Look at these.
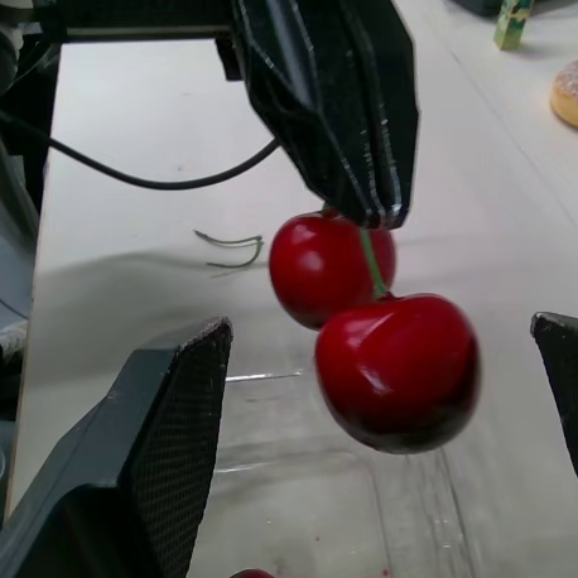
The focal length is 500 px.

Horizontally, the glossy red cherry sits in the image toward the right.
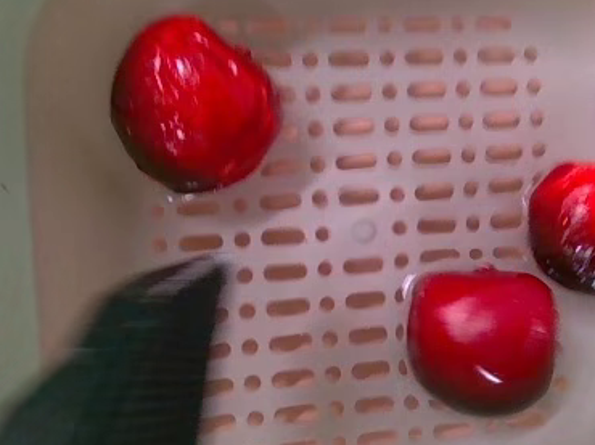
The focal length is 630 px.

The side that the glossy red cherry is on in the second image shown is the left.
